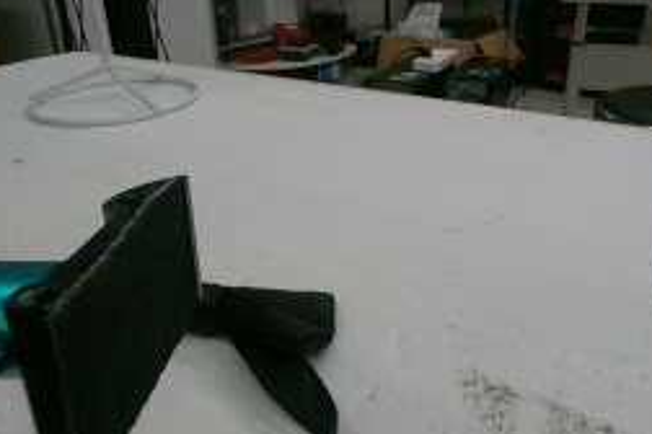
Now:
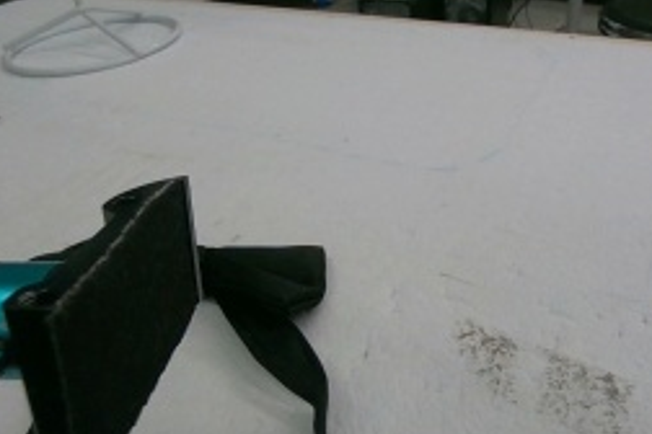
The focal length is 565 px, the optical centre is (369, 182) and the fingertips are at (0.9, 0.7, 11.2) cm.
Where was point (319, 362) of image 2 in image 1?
[329, 396]
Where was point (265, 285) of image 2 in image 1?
[277, 321]
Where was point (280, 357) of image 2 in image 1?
[291, 392]
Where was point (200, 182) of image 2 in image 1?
[214, 229]
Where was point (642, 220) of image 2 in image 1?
[638, 286]
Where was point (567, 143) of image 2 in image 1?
[567, 212]
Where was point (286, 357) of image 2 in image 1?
[296, 392]
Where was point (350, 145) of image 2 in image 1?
[359, 204]
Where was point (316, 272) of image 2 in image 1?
[326, 315]
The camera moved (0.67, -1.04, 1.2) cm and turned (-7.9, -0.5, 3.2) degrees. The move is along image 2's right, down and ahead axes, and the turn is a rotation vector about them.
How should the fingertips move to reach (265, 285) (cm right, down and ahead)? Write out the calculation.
Match in image 1: (277, 321)
Lens distortion: small
Without the rotation = (277, 321) rotated by (7.9, 0.5, -3.2) degrees = (290, 245)
Parallax in y = 245 − 285 = -40 px
Pixels from centre = 245 − 182 = 63 px
Depth = (focal length × move down − pixels from centre × move ahead) ÷ parallax = (565 × (-1.04) − 63 × 1.2) ÷ (-40) = (-587.6 − 75.6) ÷ (-40) = -663.2 ÷ (-40) = 16.6 cm
Right of the camera = (x − centre x) × depth ÷ focal length = (265 − 369) × 16.6 ÷ 565 = -3.1 cm
Down from the camera = (y − centre y) × depth ÷ focal length = (285 − 182) × 16.6 ÷ 565 = 3.0 cm
Offset = (right, down, depth) − fingertips = (-3.1, 3.0, 16.6) − (0.9, 0.7, 11.2) = (-4.0, 2.3, 5.4) cm
Is that point where the fingertips would close? no
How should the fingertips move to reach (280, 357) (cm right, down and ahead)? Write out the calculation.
Match in image 1: (291, 392)
Lens distortion: small
Without the rotation = (291, 392) rotated by (7.9, 0.5, -3.2) degrees = (308, 311)
Parallax in y = 311 − 357 = -46 px
Pixels from centre = 311 − 182 = 129 px
Depth = (focal length × move down − pixels from centre × move ahead) ÷ parallax = (565 × (-1.04) − 129 × 1.2) ÷ (-46) = (-587.6 − 154.8) ÷ (-46) = -742.4 ÷ (-46) = 16.1 cm
Right of the camera = (x − centre x) × depth ÷ focal length = (280 − 369) × 16.1 ÷ 565 = -2.5 cm
Down from the camera = (y − centre y) × depth ÷ focal length = (357 − 182) × 16.1 ÷ 565 = 5.0 cm
Offset = (right, down, depth) − fingertips = (-2.5, 5.0, 16.1) − (0.9, 0.7, 11.2) = (-3.4, 4.3, 4.9) cm
Is that point where the fingertips would close? no
